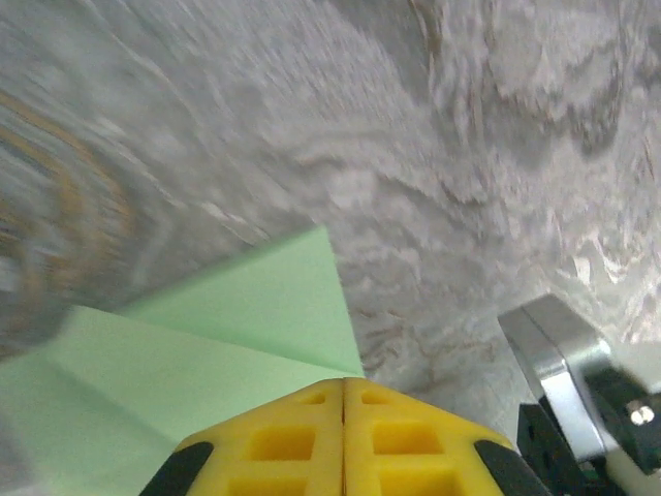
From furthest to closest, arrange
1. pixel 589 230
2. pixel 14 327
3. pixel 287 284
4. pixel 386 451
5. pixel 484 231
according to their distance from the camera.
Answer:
1. pixel 589 230
2. pixel 484 231
3. pixel 287 284
4. pixel 14 327
5. pixel 386 451

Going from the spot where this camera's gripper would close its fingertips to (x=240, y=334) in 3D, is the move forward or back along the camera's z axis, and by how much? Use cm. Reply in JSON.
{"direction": "forward", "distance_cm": 3.4}

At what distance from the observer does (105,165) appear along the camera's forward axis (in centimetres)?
10.2

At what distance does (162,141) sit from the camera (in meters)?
0.11

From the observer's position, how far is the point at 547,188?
0.26m

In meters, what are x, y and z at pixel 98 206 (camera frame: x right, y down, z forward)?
(-0.060, -0.011, 0.101)

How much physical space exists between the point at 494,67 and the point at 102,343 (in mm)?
217

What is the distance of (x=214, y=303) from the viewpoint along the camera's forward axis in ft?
0.40

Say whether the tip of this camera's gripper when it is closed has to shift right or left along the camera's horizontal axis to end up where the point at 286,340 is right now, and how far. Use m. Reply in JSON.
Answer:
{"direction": "left", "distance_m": 0.018}

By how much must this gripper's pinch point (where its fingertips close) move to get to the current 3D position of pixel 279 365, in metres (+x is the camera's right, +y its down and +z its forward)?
(-0.020, 0.004, 0.042)

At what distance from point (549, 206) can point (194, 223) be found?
0.761 feet

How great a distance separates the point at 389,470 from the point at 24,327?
0.09 m

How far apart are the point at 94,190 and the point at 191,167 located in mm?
26

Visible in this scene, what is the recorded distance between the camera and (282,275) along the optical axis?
5.36 inches

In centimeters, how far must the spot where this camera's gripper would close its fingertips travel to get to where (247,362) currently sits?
4.6

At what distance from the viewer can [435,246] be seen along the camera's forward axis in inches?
7.38

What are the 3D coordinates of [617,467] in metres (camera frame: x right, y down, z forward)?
(0.088, 0.069, 0.126)

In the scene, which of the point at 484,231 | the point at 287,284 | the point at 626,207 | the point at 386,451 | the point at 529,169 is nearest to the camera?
the point at 386,451

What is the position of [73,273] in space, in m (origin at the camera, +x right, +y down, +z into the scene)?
(-0.064, 0.006, 0.098)

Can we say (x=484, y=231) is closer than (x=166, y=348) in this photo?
No

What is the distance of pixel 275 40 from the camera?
13.0cm

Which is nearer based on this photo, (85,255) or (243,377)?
(85,255)

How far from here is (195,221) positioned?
11.7 centimetres

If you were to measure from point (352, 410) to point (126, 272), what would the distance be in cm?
7.0

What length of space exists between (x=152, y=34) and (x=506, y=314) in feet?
0.48

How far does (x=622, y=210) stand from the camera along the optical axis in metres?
0.35
